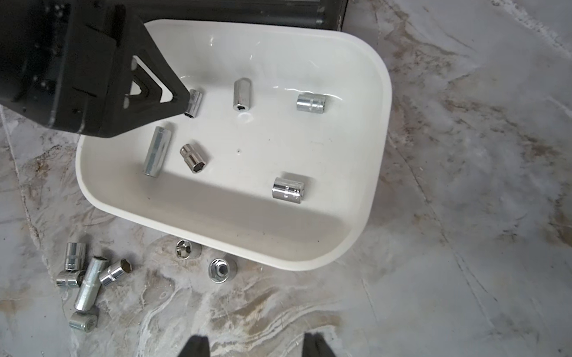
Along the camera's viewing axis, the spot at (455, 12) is 11 in out.
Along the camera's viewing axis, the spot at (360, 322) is 9 in out.
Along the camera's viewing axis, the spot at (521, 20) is 11 in out.
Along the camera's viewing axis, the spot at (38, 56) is 5 in out.
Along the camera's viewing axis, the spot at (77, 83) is 5 in out.
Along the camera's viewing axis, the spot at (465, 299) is 9 in out.
